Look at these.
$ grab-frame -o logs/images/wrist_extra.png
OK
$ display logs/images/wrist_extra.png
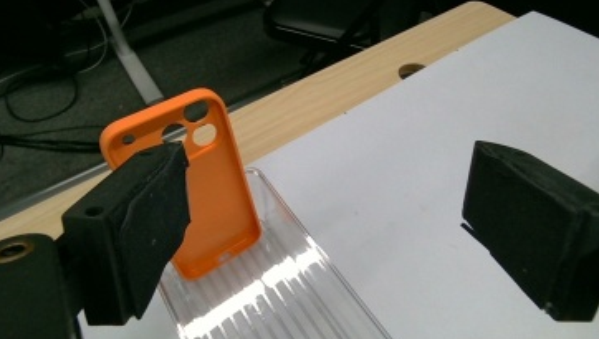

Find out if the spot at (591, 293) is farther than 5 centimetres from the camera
Yes

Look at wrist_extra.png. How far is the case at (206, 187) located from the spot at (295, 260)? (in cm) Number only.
10.4

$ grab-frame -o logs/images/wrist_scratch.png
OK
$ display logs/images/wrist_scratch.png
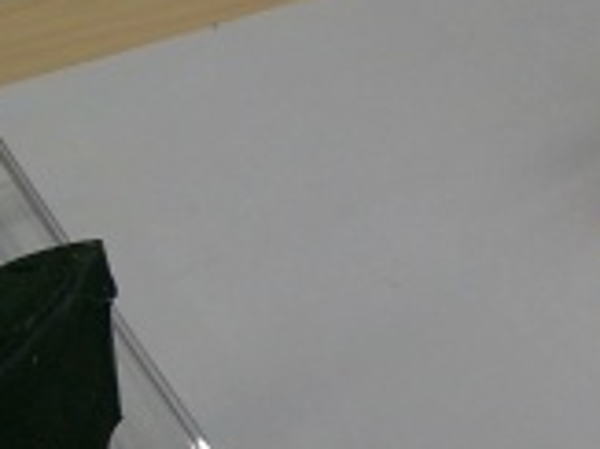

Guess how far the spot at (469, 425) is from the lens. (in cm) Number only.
28.0

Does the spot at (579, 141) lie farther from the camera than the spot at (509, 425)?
Yes

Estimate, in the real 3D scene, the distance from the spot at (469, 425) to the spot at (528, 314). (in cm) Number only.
6.2

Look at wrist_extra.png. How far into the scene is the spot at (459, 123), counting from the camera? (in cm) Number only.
40.5

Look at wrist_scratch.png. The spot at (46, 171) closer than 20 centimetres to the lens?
No

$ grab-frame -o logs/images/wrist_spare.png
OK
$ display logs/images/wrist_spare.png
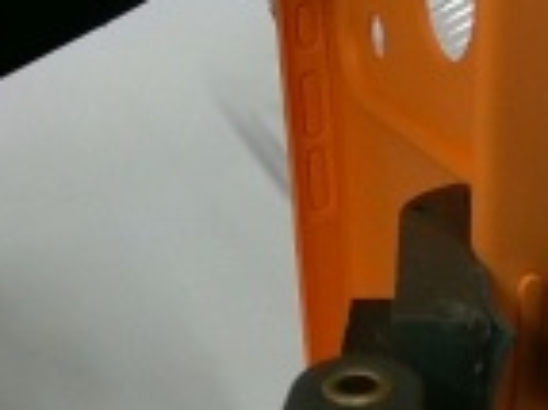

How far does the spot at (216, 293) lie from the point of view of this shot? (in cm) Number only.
31.7

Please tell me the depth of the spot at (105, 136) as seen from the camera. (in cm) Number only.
42.1

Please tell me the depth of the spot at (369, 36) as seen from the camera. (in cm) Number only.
11.6

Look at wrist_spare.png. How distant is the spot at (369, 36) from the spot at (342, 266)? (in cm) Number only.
5.2

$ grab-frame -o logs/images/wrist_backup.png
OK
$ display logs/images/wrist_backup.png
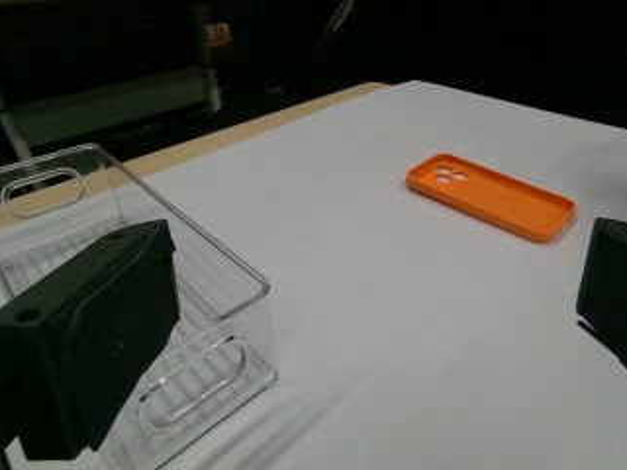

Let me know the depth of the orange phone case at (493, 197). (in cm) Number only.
40.7

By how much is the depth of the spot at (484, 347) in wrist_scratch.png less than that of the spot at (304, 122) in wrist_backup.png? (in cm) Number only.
28.3

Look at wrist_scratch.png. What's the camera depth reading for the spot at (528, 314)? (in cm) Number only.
31.9

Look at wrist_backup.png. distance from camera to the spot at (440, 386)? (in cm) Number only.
24.5

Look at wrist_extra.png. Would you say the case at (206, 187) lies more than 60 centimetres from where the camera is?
No

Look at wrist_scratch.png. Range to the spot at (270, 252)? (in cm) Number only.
32.9

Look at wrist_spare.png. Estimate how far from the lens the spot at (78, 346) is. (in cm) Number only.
32.8

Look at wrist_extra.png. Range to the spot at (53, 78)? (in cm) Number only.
144.7

